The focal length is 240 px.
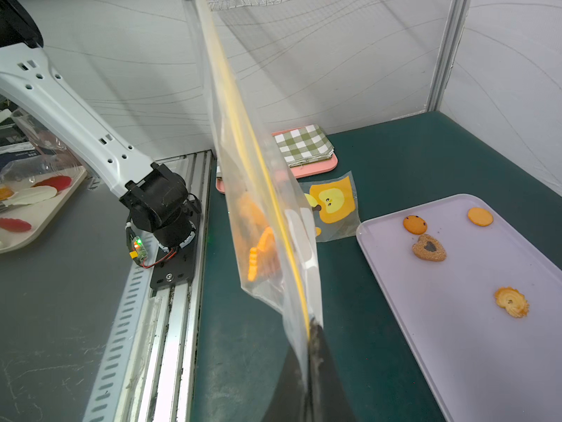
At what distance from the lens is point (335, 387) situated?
6.0 centimetres

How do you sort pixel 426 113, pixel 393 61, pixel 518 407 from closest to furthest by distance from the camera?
pixel 518 407 → pixel 393 61 → pixel 426 113

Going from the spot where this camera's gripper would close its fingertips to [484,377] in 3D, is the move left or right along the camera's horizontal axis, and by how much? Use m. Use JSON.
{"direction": "right", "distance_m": 0.244}

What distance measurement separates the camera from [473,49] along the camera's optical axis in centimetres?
56.6

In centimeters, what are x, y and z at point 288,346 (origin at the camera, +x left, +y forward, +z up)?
(-1.3, 34.2, -18.0)

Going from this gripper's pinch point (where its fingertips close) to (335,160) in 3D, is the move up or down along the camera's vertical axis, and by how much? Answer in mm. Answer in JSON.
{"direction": "up", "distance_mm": 172}

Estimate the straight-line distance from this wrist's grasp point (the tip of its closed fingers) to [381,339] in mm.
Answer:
292

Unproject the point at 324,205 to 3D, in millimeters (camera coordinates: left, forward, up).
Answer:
(-98, 516, 12)

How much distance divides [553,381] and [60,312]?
2.368 feet

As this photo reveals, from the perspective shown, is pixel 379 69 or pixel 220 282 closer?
pixel 220 282

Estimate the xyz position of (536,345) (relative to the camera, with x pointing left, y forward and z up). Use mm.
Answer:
(-341, 284, -168)

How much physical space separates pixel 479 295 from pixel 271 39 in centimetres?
65.0

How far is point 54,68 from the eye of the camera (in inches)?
13.61

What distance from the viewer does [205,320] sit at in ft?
1.282

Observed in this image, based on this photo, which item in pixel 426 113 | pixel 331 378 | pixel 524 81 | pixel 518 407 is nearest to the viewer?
pixel 331 378

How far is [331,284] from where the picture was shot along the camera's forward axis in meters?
0.395

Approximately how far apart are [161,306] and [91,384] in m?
0.112

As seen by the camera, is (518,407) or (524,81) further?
(524,81)

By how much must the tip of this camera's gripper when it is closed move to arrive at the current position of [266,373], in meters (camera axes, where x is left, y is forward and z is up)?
(0.029, 0.231, -0.154)

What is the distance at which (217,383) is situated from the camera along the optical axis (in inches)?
13.01

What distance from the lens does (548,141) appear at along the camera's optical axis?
44.2 cm

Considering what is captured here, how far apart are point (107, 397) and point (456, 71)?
1001mm

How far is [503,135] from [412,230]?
38.3 cm

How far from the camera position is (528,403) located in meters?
0.251

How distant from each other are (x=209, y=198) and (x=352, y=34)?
533 millimetres

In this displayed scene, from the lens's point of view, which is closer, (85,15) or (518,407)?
(518,407)

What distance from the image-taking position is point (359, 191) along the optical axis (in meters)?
0.534
